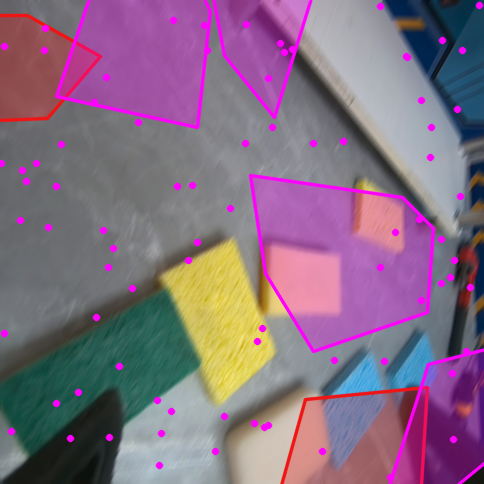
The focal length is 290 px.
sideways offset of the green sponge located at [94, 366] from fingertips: left 0.114m
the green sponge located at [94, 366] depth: 0.194m
